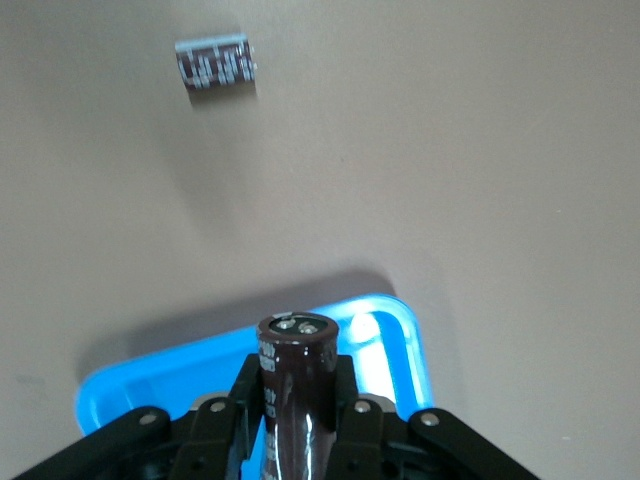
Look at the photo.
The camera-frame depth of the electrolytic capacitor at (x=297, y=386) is 13.0 centimetres.
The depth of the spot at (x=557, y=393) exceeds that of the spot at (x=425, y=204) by 6.2 centimetres.
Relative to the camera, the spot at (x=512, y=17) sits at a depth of 29.2 centimetres.
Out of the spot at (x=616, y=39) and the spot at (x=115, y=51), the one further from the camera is the spot at (x=616, y=39).
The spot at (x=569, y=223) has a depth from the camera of 33.7 centimetres.
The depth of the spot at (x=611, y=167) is 33.1 centimetres.
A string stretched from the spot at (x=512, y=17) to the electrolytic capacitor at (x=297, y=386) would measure 31.3 centimetres.
